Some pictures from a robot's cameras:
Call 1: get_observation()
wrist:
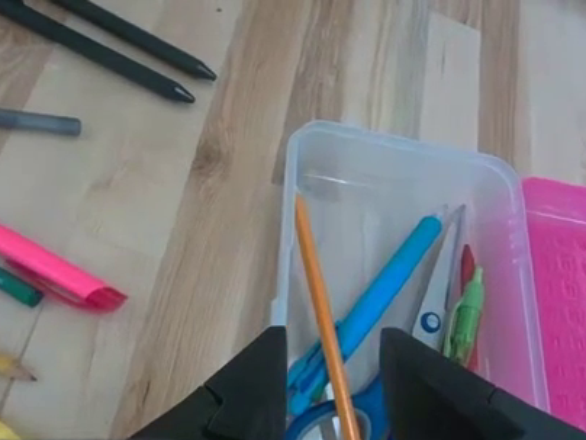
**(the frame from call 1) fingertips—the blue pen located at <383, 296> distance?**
13.5 cm

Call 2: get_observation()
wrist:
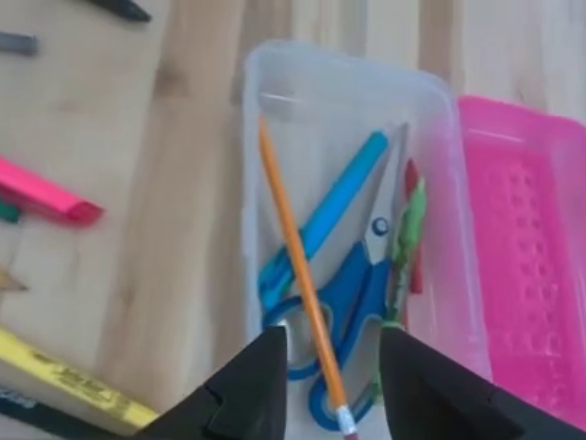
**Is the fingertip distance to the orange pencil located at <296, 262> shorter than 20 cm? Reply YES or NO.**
YES

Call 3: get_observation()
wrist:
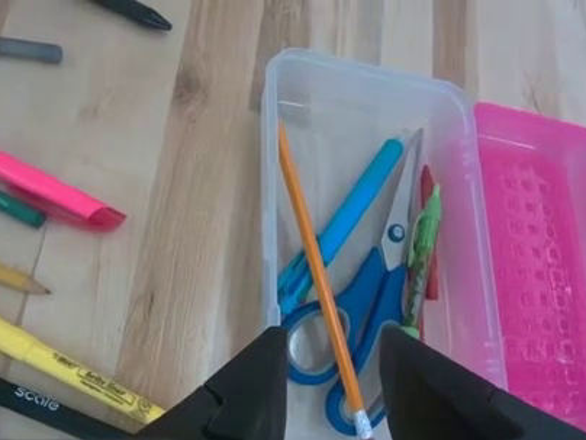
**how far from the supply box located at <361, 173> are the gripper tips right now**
20.0 cm

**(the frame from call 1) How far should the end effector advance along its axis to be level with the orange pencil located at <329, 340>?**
9.7 cm

